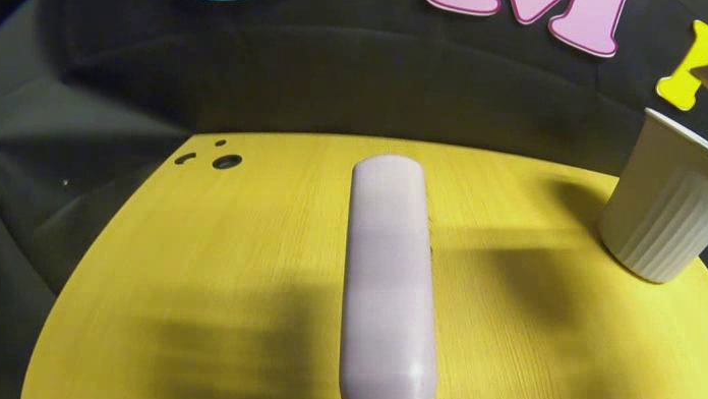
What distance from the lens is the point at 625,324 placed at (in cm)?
24.7

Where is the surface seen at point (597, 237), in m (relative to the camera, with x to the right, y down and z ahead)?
(0.359, 0.047, 0.382)

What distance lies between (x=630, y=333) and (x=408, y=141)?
48.9 cm

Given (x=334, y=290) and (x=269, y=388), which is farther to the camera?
(x=334, y=290)

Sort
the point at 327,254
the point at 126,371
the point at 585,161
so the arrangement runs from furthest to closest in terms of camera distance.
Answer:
the point at 585,161, the point at 327,254, the point at 126,371

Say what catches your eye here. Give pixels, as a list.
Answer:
- bin (670, 212)
- pale lilac broom (387, 292)
- yellow table (198, 312)

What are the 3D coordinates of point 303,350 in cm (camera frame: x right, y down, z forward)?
(-4.3, 13.4, 23.1)

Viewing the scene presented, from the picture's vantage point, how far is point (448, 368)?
218 mm

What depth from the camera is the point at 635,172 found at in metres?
0.322

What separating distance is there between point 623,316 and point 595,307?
4.5 centimetres

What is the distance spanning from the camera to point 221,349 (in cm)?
22.6

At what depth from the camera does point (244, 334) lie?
9.52 inches

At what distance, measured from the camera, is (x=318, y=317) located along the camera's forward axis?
10.26 inches

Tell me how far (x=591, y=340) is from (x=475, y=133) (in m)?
0.433

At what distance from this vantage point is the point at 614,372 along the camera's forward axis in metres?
0.197

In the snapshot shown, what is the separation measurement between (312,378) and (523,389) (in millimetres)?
176

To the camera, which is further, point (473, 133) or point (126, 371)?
point (473, 133)

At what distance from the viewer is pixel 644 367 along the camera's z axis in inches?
7.54
